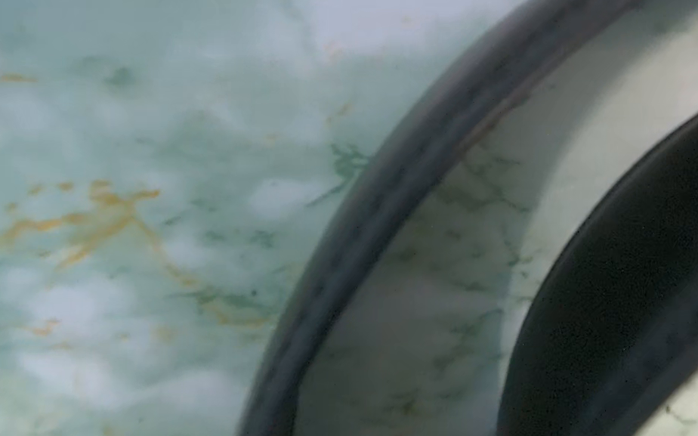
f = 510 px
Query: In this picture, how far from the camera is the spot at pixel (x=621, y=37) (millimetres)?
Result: 71
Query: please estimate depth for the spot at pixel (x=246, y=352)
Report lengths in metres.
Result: 0.095
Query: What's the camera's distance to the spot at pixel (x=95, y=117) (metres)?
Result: 0.087
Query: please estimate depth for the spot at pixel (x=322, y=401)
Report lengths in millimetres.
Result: 96
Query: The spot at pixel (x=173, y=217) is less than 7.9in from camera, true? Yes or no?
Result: yes
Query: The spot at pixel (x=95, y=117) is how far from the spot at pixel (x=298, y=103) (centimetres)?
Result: 2.9
